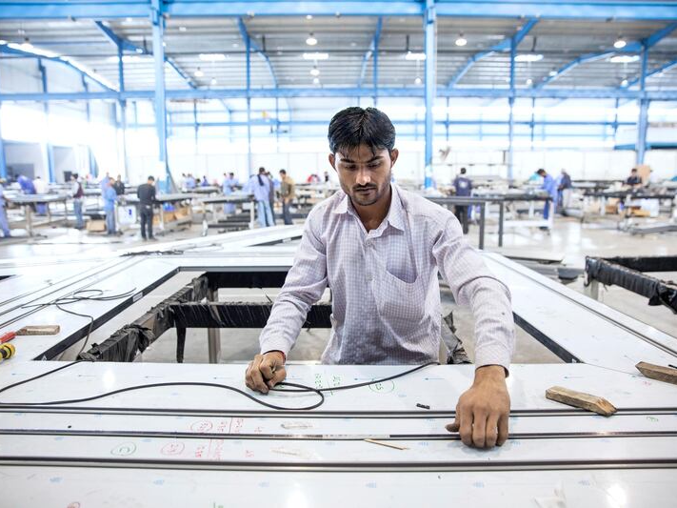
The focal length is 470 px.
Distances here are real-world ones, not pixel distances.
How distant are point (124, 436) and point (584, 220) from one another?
42.8 ft

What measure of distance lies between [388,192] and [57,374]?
1.08m

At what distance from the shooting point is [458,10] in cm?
956

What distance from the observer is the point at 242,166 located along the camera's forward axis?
19.5 m

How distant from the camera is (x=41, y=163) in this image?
19.3 metres

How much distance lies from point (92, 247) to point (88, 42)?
924 cm

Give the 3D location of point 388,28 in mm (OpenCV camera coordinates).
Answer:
(1394, -6222, 12917)

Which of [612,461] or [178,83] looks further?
[178,83]

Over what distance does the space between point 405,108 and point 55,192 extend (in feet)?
47.3

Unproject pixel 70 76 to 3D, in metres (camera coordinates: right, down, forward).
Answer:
(-11.59, -7.68, 20.52)

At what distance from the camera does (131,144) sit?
78.1 ft

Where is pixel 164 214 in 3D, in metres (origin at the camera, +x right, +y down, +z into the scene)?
(-4.13, -0.93, 11.19)

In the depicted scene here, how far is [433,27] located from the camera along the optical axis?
9.32 meters

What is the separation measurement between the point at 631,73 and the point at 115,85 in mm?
21201

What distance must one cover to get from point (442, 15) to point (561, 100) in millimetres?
16924

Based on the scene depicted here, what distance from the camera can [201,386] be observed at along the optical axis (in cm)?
120

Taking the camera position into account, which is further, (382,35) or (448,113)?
(448,113)

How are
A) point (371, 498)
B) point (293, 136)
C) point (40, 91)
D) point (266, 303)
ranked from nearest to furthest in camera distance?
point (371, 498) → point (266, 303) → point (40, 91) → point (293, 136)

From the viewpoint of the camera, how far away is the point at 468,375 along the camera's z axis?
4.12 feet

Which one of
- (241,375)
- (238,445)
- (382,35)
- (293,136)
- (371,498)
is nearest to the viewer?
(371,498)

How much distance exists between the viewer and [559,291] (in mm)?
2226

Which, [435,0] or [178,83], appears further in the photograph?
[178,83]

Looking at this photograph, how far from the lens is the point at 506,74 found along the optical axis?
59.9 ft
